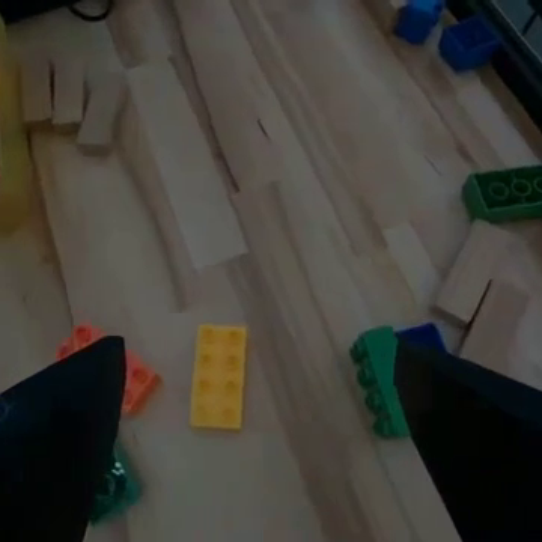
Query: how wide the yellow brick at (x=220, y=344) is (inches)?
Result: The yellow brick at (x=220, y=344): about 1.3 inches.
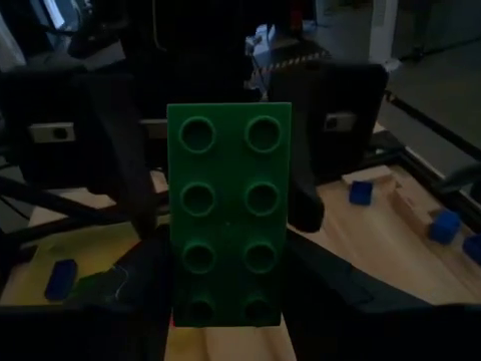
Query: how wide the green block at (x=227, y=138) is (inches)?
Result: The green block at (x=227, y=138): about 1.2 inches.
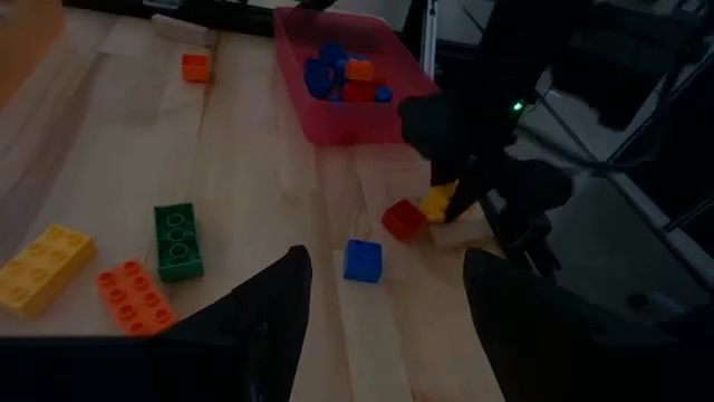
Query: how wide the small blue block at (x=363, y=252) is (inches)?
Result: The small blue block at (x=363, y=252): about 1.3 inches.
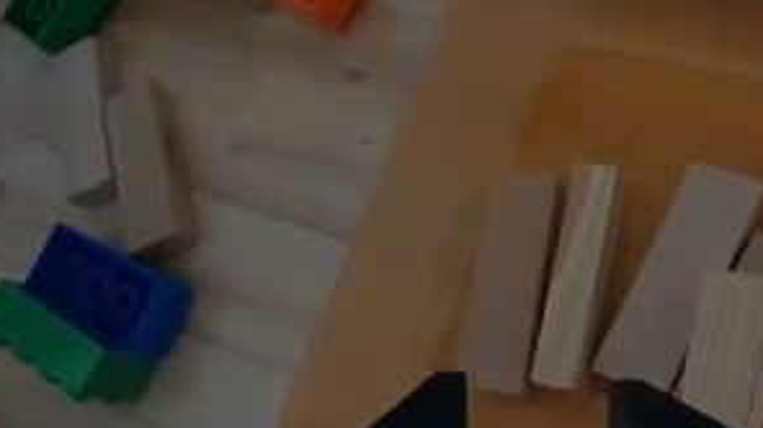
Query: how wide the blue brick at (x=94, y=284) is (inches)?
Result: The blue brick at (x=94, y=284): about 1.3 inches.
